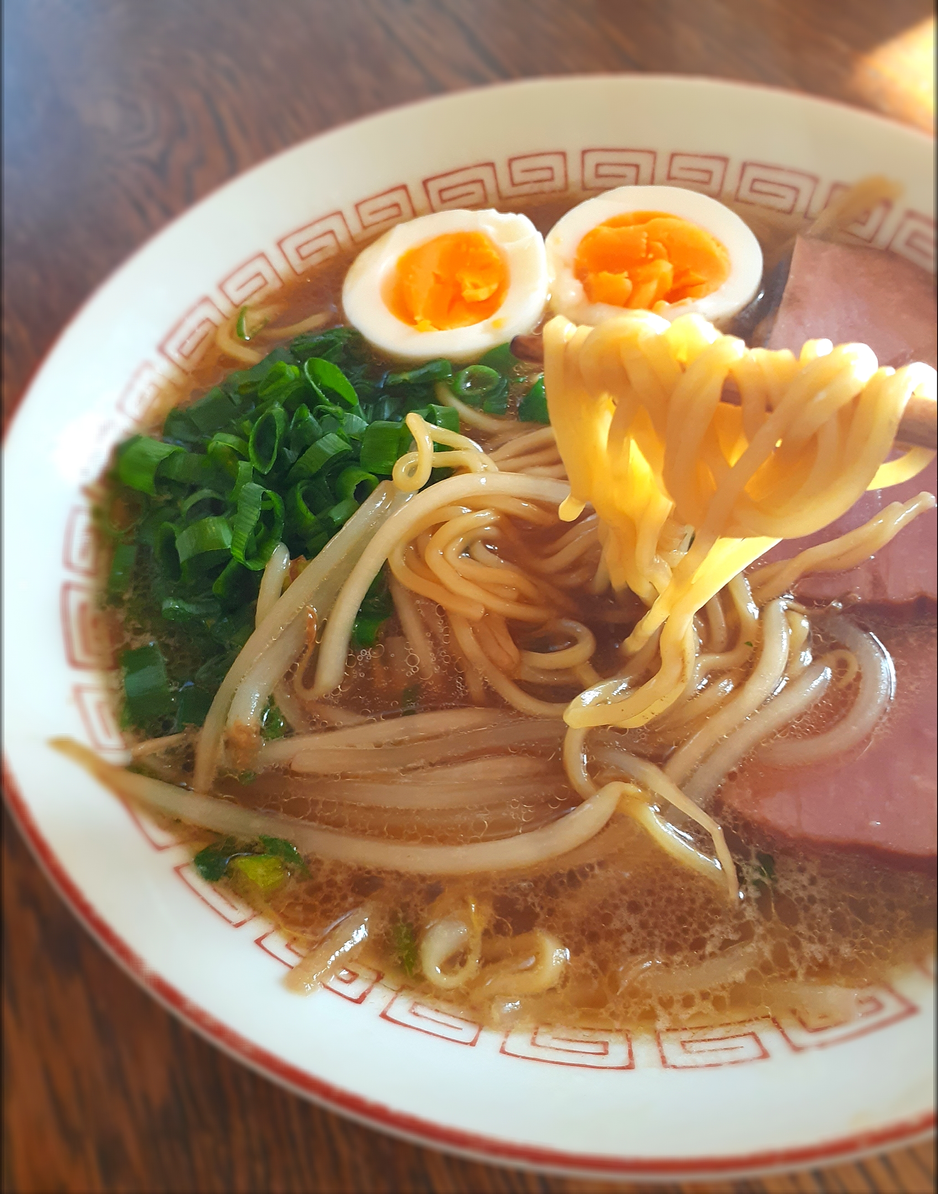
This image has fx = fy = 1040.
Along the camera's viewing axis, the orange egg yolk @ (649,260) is 229 mm out.
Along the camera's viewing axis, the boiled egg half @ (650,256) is 229 mm out.
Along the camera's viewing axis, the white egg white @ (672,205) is 231 mm out.
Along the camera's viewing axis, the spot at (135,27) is 285 mm out.
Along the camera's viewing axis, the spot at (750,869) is 190 mm out.
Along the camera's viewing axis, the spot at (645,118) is 230 mm out.
